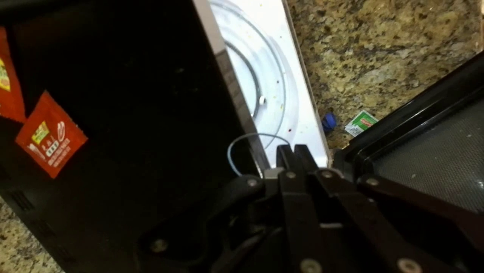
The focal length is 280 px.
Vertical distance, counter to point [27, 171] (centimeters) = 28.8
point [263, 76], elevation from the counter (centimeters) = 6.0
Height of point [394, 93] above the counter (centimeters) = 0.0
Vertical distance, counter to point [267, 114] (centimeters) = 6.4
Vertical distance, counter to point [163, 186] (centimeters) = 29.0
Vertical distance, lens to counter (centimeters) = 43.2
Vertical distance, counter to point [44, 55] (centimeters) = 28.9
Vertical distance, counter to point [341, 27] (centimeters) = 0.0
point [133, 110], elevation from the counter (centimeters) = 29.0
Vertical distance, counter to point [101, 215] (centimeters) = 28.9
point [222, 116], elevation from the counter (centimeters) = 29.0
